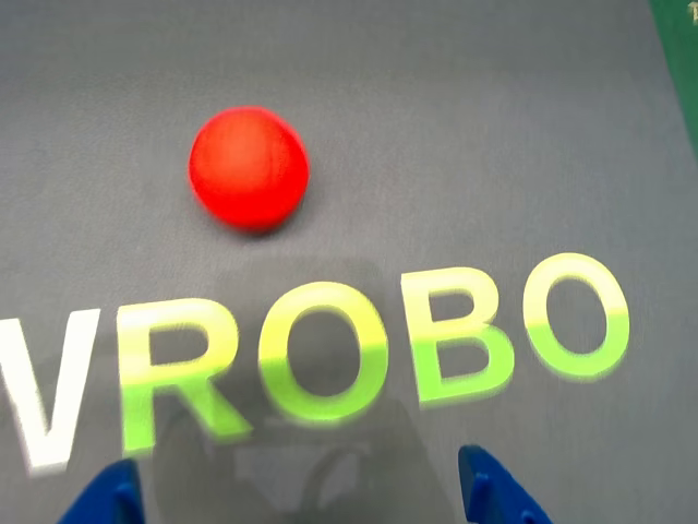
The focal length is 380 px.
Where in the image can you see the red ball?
(248, 167)

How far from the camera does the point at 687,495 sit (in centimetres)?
14.7

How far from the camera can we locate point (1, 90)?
0.489 ft

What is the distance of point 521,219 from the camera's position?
6.40 inches
